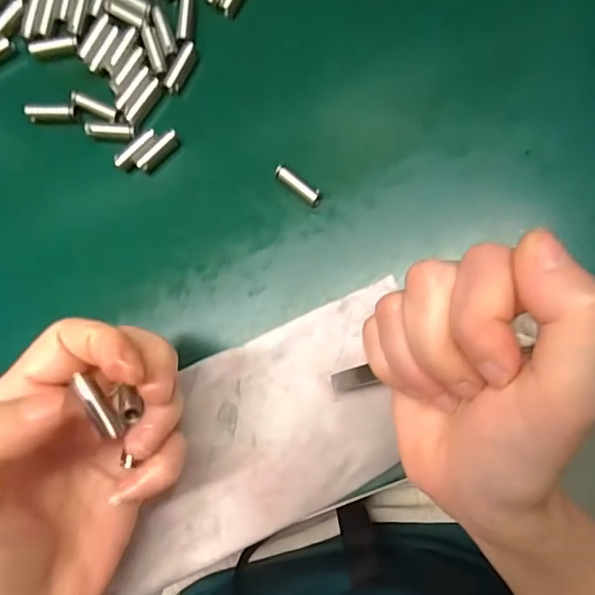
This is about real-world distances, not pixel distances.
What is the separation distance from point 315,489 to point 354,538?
0.489 feet

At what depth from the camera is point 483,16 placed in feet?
1.67

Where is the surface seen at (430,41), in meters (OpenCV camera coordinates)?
(0.150, -0.281, 0.549)

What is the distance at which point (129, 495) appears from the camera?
183 millimetres

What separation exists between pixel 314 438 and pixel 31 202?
1.883 ft

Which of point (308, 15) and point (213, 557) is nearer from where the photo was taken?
point (213, 557)

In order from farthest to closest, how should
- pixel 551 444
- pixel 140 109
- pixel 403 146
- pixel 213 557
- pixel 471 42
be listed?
pixel 403 146, pixel 471 42, pixel 140 109, pixel 213 557, pixel 551 444

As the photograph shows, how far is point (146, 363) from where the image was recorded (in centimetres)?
18.7

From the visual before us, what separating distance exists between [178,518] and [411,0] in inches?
21.87

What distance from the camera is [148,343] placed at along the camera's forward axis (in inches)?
7.63

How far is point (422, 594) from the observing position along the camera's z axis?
0.877 ft

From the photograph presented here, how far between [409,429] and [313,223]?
118mm

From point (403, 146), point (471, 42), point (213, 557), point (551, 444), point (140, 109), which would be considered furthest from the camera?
point (403, 146)

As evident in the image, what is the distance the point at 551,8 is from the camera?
1.508ft

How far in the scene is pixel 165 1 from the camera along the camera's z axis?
0.27 m

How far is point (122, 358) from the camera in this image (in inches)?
6.85

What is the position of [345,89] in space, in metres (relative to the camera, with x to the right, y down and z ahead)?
(0.060, -0.246, 0.603)

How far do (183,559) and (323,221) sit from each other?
0.17 meters

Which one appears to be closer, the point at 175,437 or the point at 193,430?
the point at 175,437

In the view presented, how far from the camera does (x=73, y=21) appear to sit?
0.28 m

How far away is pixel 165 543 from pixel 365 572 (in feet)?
0.49

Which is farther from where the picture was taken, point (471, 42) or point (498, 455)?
point (471, 42)

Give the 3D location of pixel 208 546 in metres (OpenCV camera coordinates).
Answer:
(-0.041, 0.115, 0.222)
